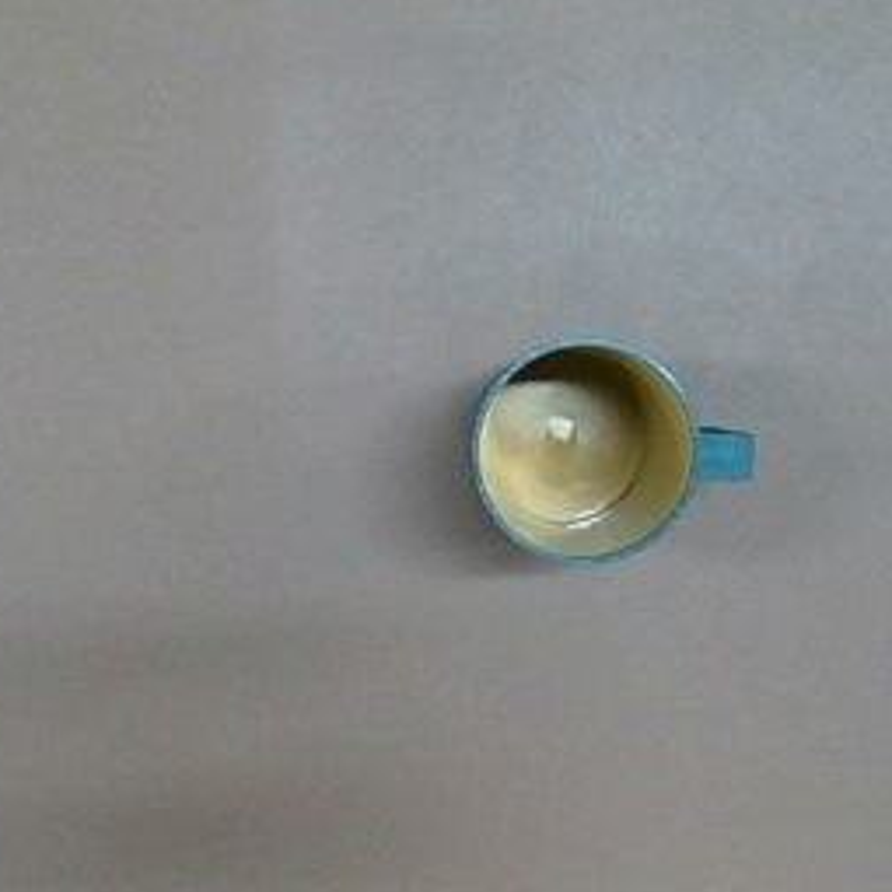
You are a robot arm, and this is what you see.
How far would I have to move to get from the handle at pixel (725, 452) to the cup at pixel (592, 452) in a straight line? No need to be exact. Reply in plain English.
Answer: The segment joining the handle at pixel (725, 452) and the cup at pixel (592, 452) has a length of 6 cm.
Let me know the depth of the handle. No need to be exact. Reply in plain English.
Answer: The image puts the handle at a depth of 56 cm.
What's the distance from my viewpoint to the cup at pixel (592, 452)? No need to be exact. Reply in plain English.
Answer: Along the camera's viewing axis, the cup at pixel (592, 452) is 58 cm out.
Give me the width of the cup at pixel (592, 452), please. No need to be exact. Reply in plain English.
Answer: The estimated width of the cup at pixel (592, 452) is 9 cm.
